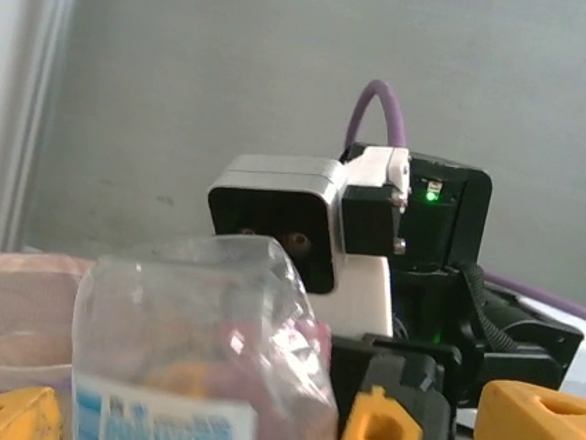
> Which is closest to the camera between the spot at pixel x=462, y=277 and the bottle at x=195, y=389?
Looks like the bottle at x=195, y=389.
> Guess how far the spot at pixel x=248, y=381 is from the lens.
The depth is 105 mm.
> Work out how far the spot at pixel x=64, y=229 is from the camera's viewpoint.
Around 886 mm.
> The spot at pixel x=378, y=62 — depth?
Depth: 763 mm.
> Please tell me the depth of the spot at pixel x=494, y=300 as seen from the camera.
293 mm from the camera.
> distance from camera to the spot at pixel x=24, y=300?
633 mm.
